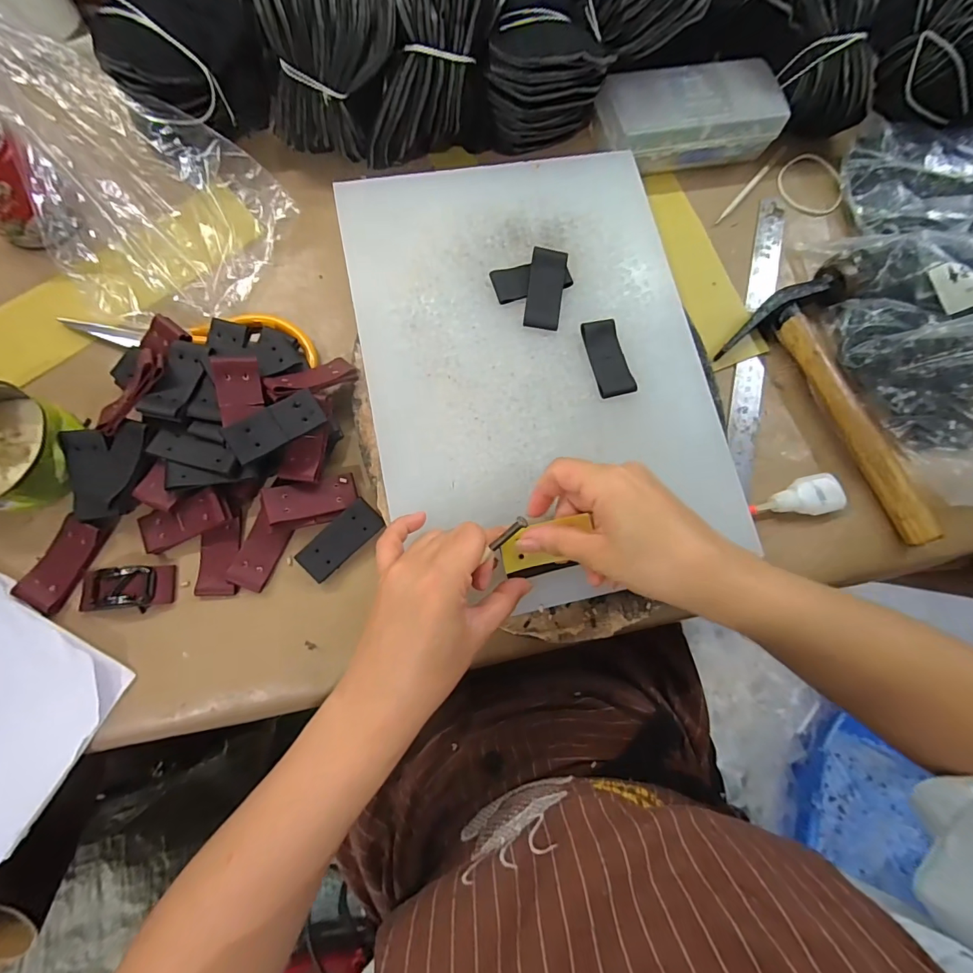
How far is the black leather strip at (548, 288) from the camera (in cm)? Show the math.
Opposite edges: (552, 249), (540, 329)
True size ≈ 6.1 cm
Size in the image = √((552 − 540)² + (329 − 249)²) = 81 px
Focal length ≈ 450 px
Depth = focal length × true size ÷ size in the image = 450 × 6.1 ÷ 81 = 33.9 cm
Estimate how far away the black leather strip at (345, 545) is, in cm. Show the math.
Opposite edges: (305, 570), (373, 509)
True size ≈ 6.7 cm
Size in the image = √((373 − 305)² + (570 − 509)²) = 91 px
Depth = focal length × true size ÷ size in the image = 450 × 6.7 ÷ 91 = 33.1 cm
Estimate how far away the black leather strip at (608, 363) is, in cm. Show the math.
Opposite edges: (595, 321), (620, 396)
True size ≈ 6.0 cm
Size in the image = √((620 − 595)² + (396 − 321)²) = 79 px
Depth = focal length × true size ÷ size in the image = 450 × 6.0 ÷ 79 = 34.2 cm
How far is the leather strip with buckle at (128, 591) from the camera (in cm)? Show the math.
Opposite edges: (81, 588), (176, 588)
True size ≈ 6.5 cm
Size in the image = 176 − 81 = 95 px
Depth = focal length × true size ÷ size in the image = 450 × 6.5 ÷ 95 = 30.8 cm
